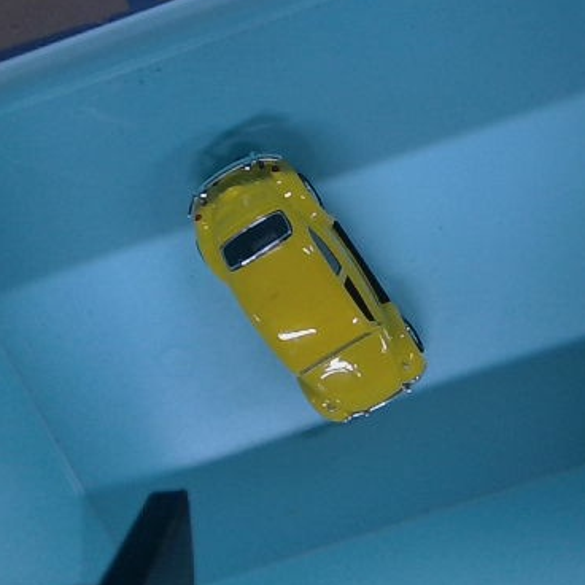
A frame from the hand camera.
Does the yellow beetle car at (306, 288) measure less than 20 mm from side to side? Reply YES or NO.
NO

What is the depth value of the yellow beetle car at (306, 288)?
It's 24.1 cm away.

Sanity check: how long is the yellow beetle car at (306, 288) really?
Around 9.9 cm, longest side.

